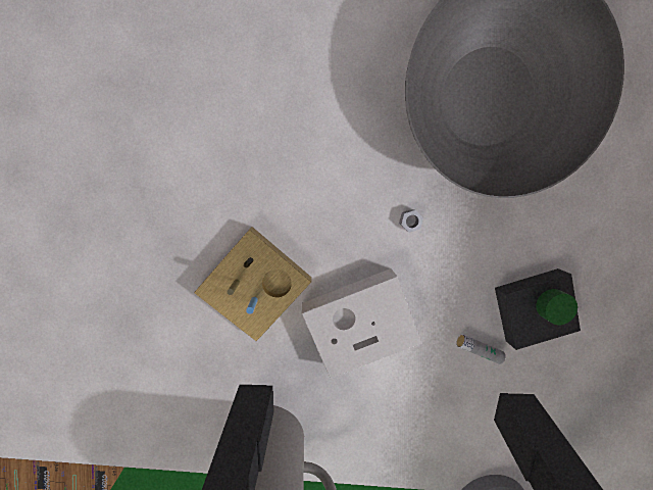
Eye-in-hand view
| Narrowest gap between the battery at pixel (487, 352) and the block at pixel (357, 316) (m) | 0.047 |
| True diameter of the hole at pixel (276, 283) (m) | 0.028 |
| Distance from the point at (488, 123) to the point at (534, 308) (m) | 0.188 |
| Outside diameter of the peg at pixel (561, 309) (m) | 0.032 |
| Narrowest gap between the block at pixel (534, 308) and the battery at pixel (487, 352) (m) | 0.010 |
